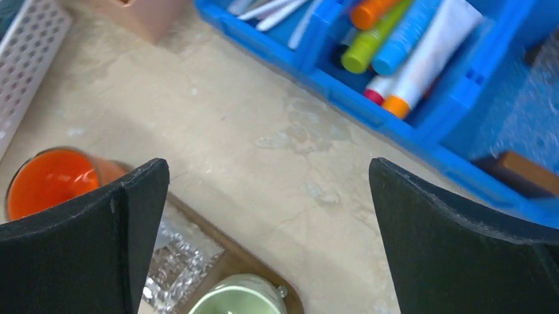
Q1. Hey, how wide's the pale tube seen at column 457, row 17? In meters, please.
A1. about 0.039 meters

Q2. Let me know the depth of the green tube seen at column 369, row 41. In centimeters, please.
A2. about 38.9 centimeters

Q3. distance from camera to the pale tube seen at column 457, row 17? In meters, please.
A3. about 0.396 meters

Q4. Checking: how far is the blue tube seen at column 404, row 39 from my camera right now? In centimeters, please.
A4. about 39.1 centimeters

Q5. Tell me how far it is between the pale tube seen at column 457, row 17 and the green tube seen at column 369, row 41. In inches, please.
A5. about 4.3 inches

